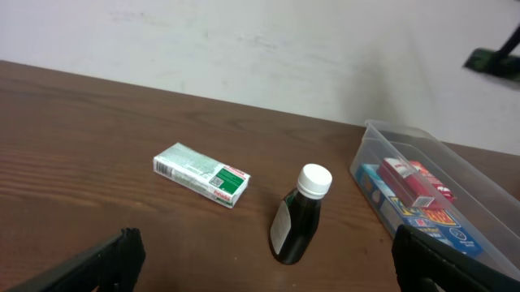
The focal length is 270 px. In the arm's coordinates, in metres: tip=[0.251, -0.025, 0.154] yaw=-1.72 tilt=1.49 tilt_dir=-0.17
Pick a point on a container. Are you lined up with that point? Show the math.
Container: pixel (484, 209)
Going straight down, the gripper lands: below the picture
Error right in the picture: about 0.343 m
Error up in the picture: about 0.200 m
Picture right, in the arm's axes = (cos(yaw), sin(yaw)) = (cos(-1.72), sin(-1.72)) = (-0.149, -0.989)
Picture up, in the arm's axes = (-sin(yaw), cos(yaw)) = (0.989, -0.149)
Move = error right * picture right + error up * picture up = 0.343 * (-0.149, -0.989) + 0.200 * (0.989, -0.149) = (0.147, -0.369) m
Goal = tip + move = (0.251, -0.025) + (0.147, -0.369) = (0.398, -0.394) m
Distance to move = sqrt(0.147^2 + (-0.369)^2) = 0.397 m
Lined up (within 0.02 m)? 0.397 >= 0.02, so no
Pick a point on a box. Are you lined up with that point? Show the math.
Box: pixel (210, 178)
Going straight down, the gripper lands: below the picture
Error right in the picture: about -0.029 m
Error up in the picture: about 0.202 m
Picture right, in the arm's axes = (cos(yaw), sin(yaw)) = (cos(-1.72), sin(-1.72)) = (-0.149, -0.989)
Picture up, in the arm's axes = (-sin(yaw), cos(yaw)) = (0.989, -0.149)
Move = error right * picture right + error up * picture up = -0.029 * (-0.149, -0.989) + 0.202 * (0.989, -0.149) = (0.204, -0.001) m
Goal = tip + move = (0.251, -0.025) + (0.204, -0.001) = (0.455, -0.026) m
Distance to move = sqrt(0.204^2 + (-0.001)^2) = 0.204 m
Lined up (within 0.02 m)? 0.204 >= 0.02, so no
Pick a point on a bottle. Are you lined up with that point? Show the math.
Bottle: pixel (296, 219)
Going straight down, the gripper lands: below the picture
Error right in the picture: about 0.065 m
Error up in the picture: about 0.121 m
Picture right, in the arm's axes = (cos(yaw), sin(yaw)) = (cos(-1.72), sin(-1.72)) = (-0.149, -0.989)
Picture up, in the arm's axes = (-sin(yaw), cos(yaw)) = (0.989, -0.149)
Move = error right * picture right + error up * picture up = 0.065 * (-0.149, -0.989) + 0.121 * (0.989, -0.149) = (0.110, -0.082) m
Goal = tip + move = (0.251, -0.025) + (0.110, -0.082) = (0.361, -0.107) m
Distance to move = sqrt(0.110^2 + (-0.082)^2) = 0.137 m
Lined up (within 0.02 m)? 0.137 >= 0.02, so no
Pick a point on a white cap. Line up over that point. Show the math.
White cap: pixel (314, 178)
Going straight down, the gripper lands: below the picture
Error right in the picture: about 0.067 m
Error up in the picture: about 0.129 m
Picture right, in the arm's axes = (cos(yaw), sin(yaw)) = (cos(-1.72), sin(-1.72)) = (-0.149, -0.989)
Picture up, in the arm's axes = (-sin(yaw), cos(yaw)) = (0.989, -0.149)
Move = error right * picture right + error up * picture up = 0.067 * (-0.149, -0.989) + 0.129 * (0.989, -0.149) = (0.118, -0.085) m
Goal = tip + move = (0.251, -0.025) + (0.118, -0.085) = (0.369, -0.110) m
Distance to move = sqrt(0.118^2 + (-0.085)^2) = 0.145 m
Lined up to begin with (within 0.02 m)? 0.145 >= 0.02, so no
